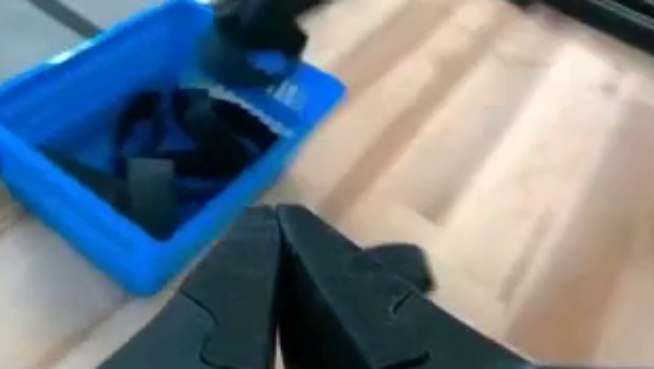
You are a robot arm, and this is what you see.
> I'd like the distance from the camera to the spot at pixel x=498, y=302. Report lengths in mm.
approx. 362 mm
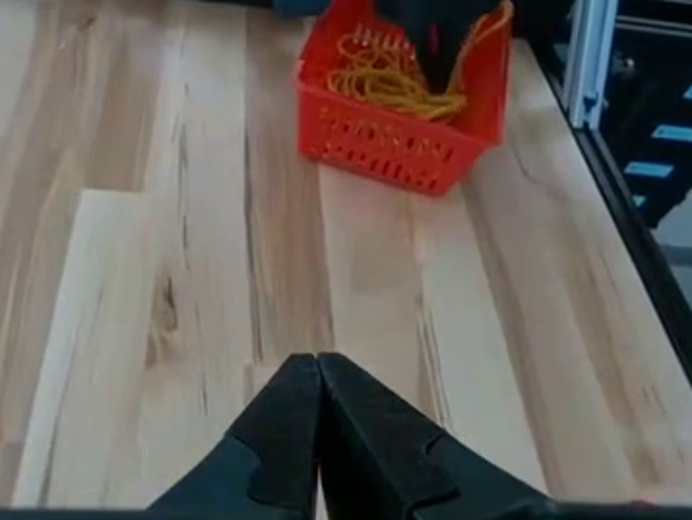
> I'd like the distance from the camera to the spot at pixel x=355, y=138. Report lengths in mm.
approx. 351 mm
